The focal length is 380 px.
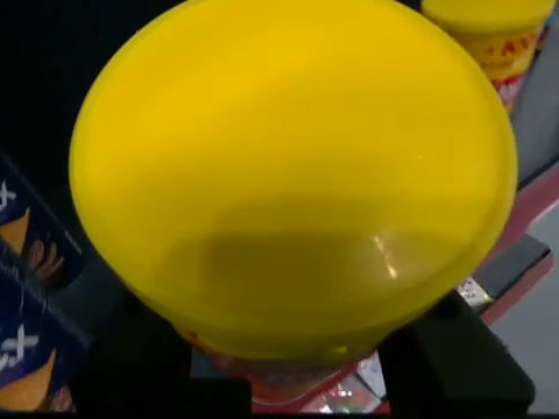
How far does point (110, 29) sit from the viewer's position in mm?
371

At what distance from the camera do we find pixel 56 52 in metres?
0.354

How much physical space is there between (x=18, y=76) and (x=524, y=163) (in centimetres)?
52.7

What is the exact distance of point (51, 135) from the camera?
1.277 feet

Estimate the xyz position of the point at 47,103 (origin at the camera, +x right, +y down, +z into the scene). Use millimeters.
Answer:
(-238, -110, 371)

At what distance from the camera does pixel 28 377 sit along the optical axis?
0.195 metres

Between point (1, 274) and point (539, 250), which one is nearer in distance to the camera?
point (1, 274)

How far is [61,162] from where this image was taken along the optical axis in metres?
0.408

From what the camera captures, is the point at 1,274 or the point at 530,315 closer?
the point at 1,274

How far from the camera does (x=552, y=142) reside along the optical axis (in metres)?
0.448

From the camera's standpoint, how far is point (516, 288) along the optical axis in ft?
2.663

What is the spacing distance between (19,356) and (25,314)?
0.077 ft

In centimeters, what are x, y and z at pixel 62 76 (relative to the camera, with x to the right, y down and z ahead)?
(-22.0, -13.5, 36.7)

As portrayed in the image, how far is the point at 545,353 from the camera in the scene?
119.5 centimetres

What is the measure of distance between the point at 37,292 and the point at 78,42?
27.7cm

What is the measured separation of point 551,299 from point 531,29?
1379 millimetres

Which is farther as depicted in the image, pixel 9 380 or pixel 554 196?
pixel 554 196
